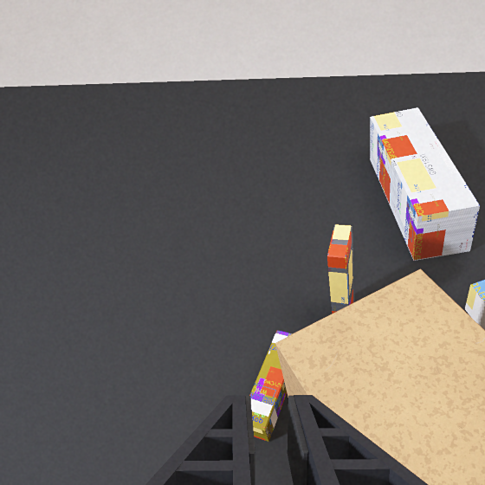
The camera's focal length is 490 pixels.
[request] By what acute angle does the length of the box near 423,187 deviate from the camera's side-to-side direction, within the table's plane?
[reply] roughly 86°
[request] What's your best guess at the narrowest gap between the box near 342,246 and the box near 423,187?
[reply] roughly 66 mm
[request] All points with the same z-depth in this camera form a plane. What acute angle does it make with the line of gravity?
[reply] roughly 45°
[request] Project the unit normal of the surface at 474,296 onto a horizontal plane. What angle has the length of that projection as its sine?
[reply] roughly 89°
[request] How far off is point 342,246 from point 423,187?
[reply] roughly 120 mm
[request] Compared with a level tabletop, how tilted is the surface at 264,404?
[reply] roughly 0°
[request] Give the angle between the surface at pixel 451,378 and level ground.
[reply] roughly 0°
